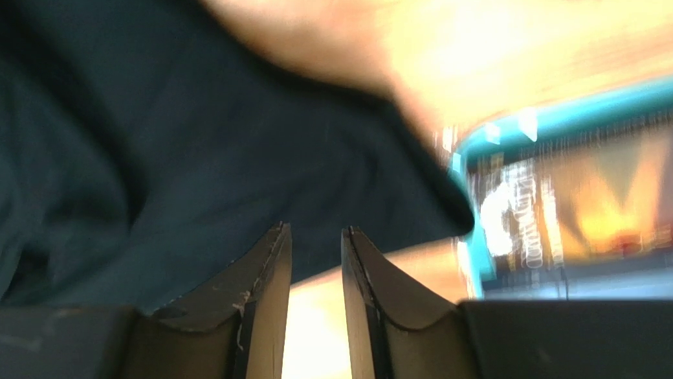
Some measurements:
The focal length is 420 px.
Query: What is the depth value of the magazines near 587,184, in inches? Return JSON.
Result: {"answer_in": 7.6}
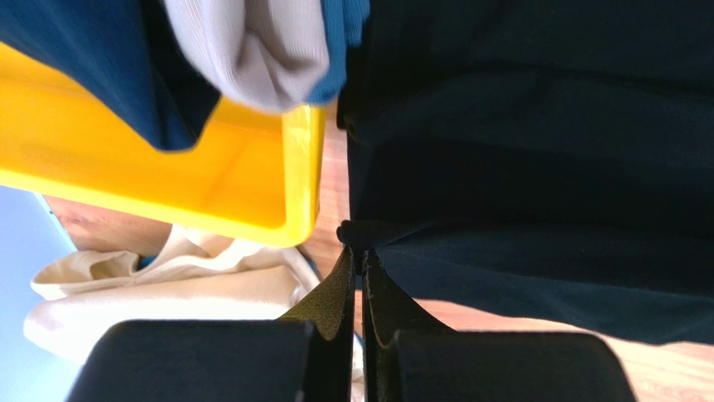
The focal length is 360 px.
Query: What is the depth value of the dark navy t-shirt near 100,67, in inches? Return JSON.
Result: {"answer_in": 2.9}
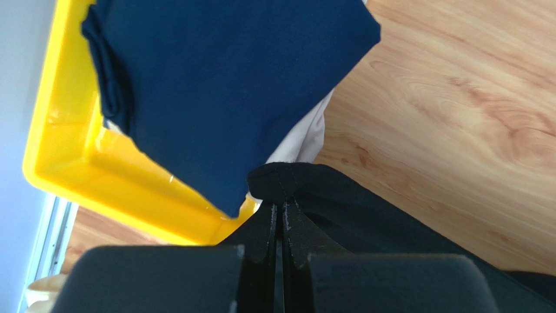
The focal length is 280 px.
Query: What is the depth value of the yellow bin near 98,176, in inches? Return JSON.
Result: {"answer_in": 12.4}
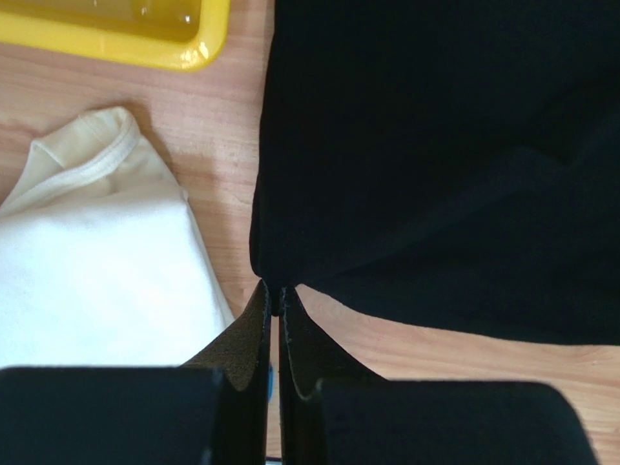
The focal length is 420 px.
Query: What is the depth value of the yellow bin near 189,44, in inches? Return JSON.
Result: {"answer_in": 6.9}
